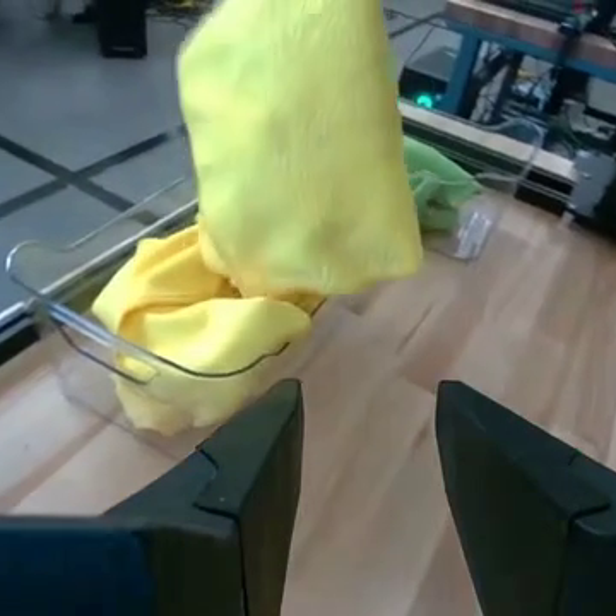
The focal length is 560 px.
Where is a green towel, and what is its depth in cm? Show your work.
Location: (442, 185)
Endpoints: (435, 149), (455, 229)
Size in the image = sqrt((455 - 435)^2 + (229 - 149)^2) = 82 px
Actual size: about 8.9 cm
Depth = focal length * actual size / size in the image = 560 * 8.9 / 82 = 60.8 cm
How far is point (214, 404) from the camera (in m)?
0.338
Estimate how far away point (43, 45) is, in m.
3.133
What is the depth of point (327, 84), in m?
0.265
